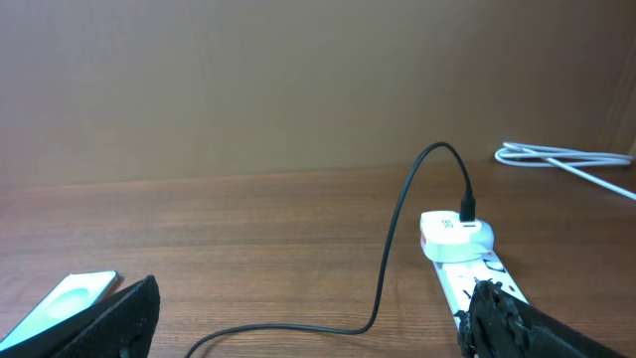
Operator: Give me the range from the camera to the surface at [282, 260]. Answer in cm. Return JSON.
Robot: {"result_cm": 39.3}
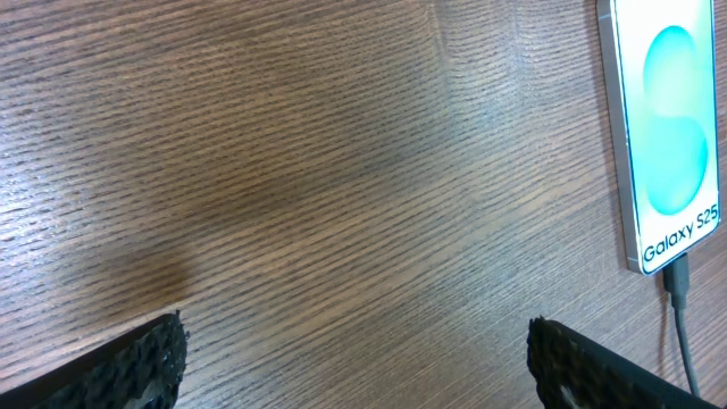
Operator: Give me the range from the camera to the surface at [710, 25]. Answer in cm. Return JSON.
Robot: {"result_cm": 18.0}
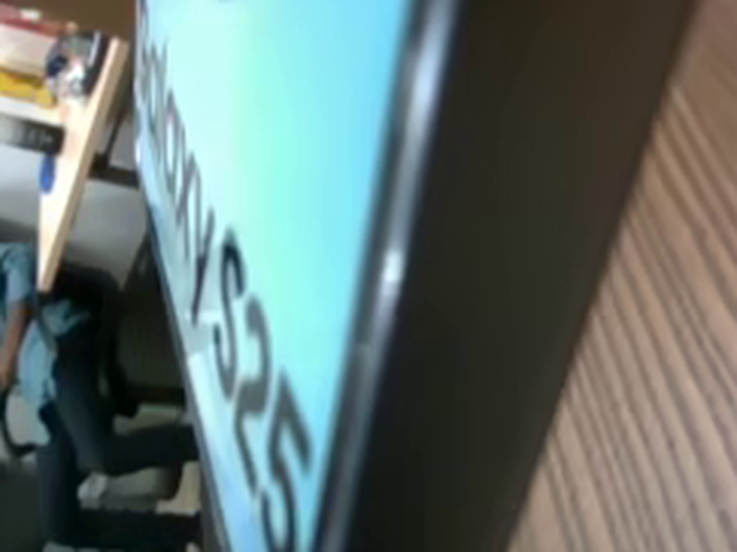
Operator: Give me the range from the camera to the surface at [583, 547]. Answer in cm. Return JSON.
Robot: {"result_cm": 28.9}
